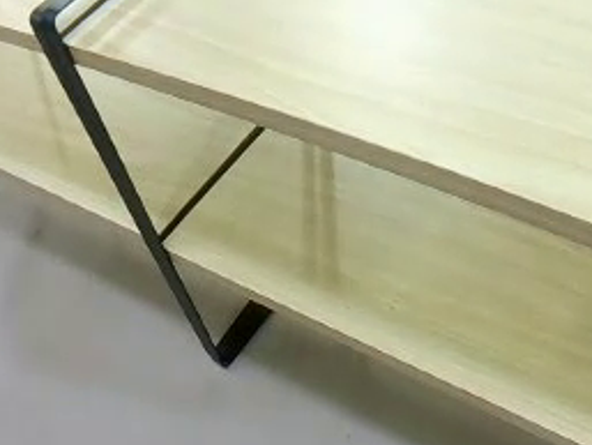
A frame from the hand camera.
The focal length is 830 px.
Q: Could you check which is nearer to the camera, the point at (187,430) or the point at (323,93)?
A: the point at (323,93)
Q: How far into the scene is the shelves at (487,28), counting from the camera?
A: about 38.6 cm
Q: Now find how far the shelves at (487,28) is from the point at (160,351).
A: about 44.7 cm
Q: Please tell me the depth of the point at (574,303) as seen from the camera.
A: about 48.1 cm
Q: Camera-to-point at (24,197) range?
A: about 89.1 cm
Q: Next: the point at (263,141) or the point at (406,310), which is closer to the camera?
A: the point at (406,310)
Q: how far is the point at (406,310) from the point at (24,197) in real life
A: about 54.2 cm
Q: In this picture, how far from the camera is the point at (160,351)?
A: about 72.1 cm
